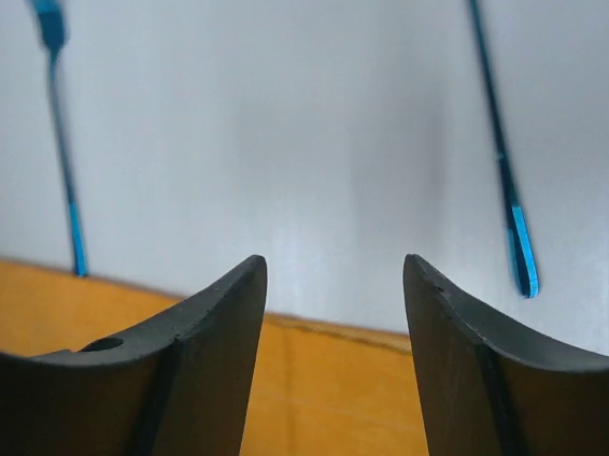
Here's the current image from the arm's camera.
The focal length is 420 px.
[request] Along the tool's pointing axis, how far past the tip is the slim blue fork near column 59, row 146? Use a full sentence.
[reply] The gripper's remaining advance to be level with the slim blue fork near column 59, row 146 is 14cm.
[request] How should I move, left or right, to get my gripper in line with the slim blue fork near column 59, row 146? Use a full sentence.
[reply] To line up with the slim blue fork near column 59, row 146, the gripper must shift left.
